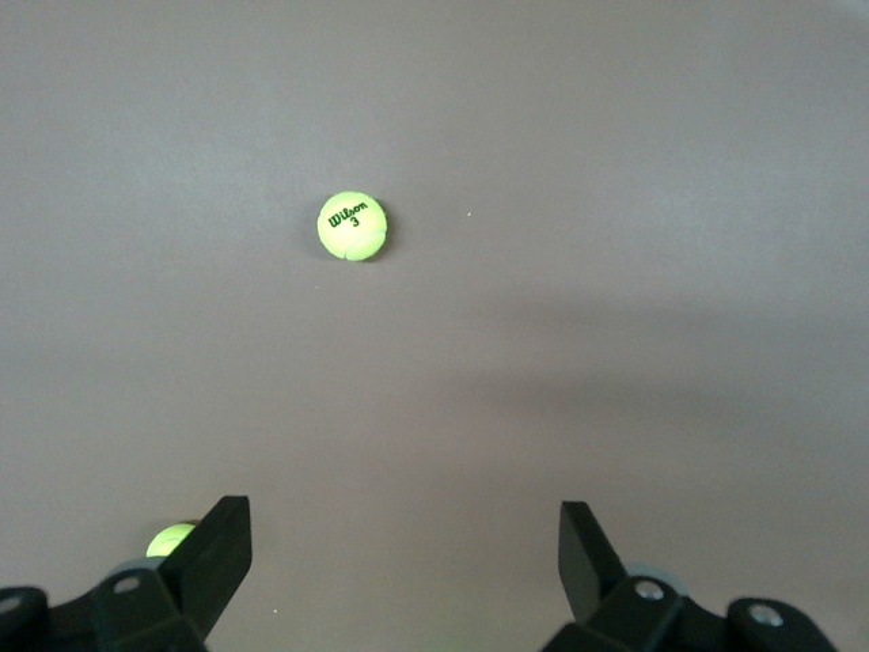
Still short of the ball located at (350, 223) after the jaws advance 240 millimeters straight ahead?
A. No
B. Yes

B. Yes

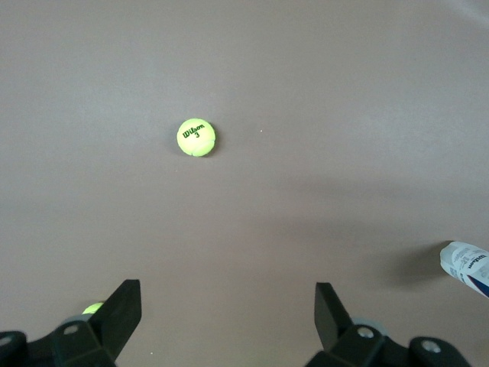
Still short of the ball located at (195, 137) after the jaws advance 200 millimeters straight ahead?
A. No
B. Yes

B. Yes

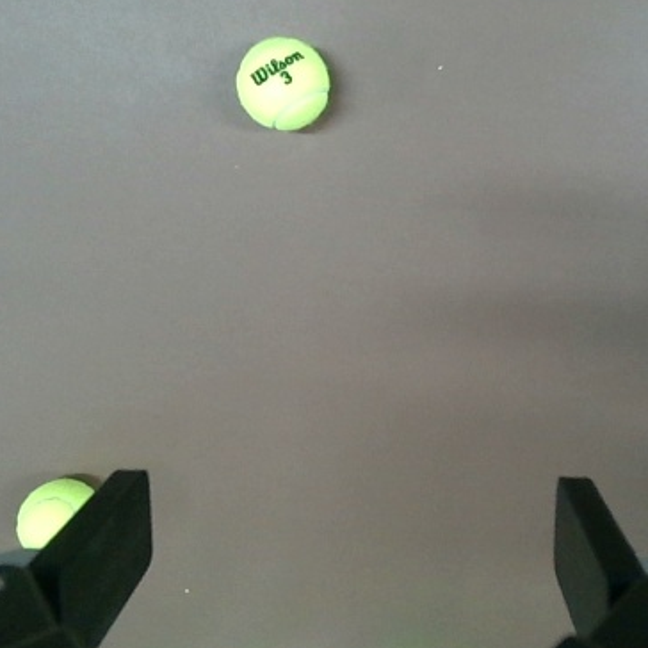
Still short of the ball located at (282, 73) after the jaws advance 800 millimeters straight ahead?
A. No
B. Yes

A. No

